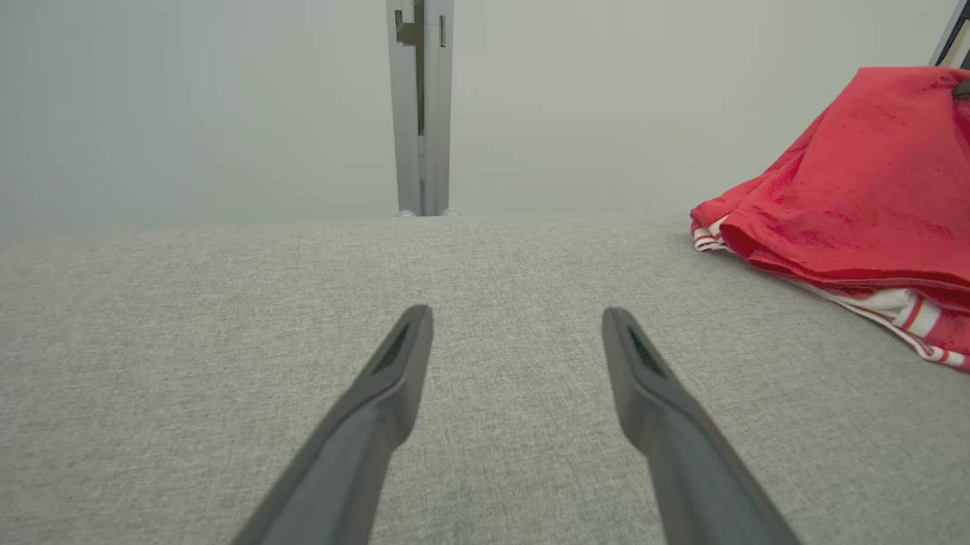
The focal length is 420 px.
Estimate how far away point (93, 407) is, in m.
0.161
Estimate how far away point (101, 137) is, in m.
0.498
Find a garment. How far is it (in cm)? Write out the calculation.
Pixel: (882, 200)
Edge pixels: (844, 306), (958, 70)
Size in pixels = sqrt((958 - 844)**2 + (306 - 70)**2) = 262 px
True size ~ 17.1 cm
Depth = focal length * true size / size in pixels = 420 * 17.1 / 262 = 27.4 cm
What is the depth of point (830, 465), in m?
0.167
